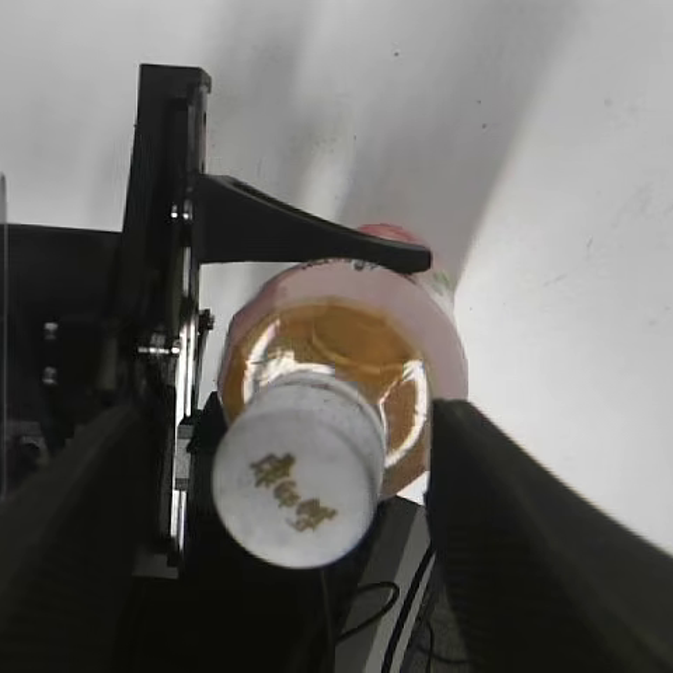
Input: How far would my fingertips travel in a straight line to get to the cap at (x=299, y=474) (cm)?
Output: about 1.1 cm
